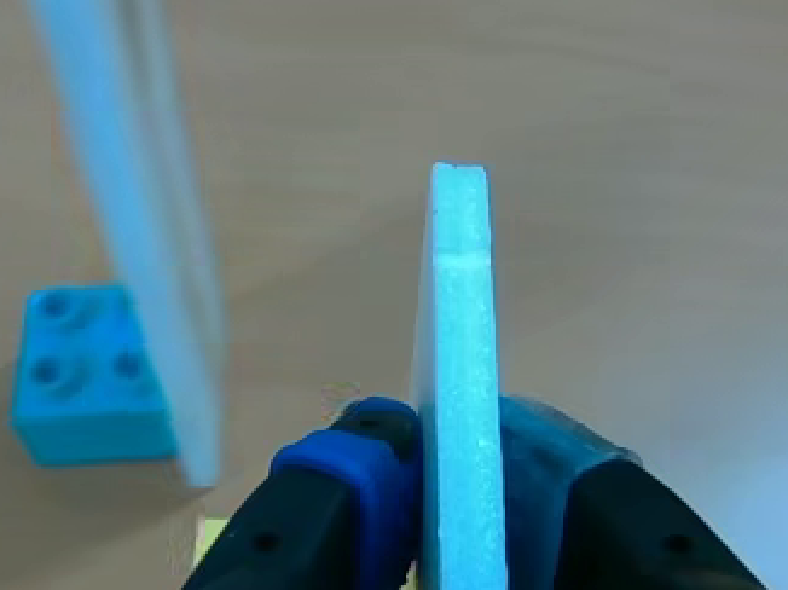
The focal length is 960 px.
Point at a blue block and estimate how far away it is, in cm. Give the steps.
Location: (90, 376)
Endpoints: (83, 287), (95, 463)
Size in pixels = sqrt((95 - 83)^2 + (463 - 287)^2) = 176 px
Real size: about 3.5 cm
Distance = focal length * real size / size in pixels = 960 * 3.5 / 176 = 19.1 cm
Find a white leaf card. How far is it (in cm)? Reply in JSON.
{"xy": [462, 334], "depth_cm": 10.0}
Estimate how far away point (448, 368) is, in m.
0.098
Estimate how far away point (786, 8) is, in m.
0.273
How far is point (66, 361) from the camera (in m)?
0.181
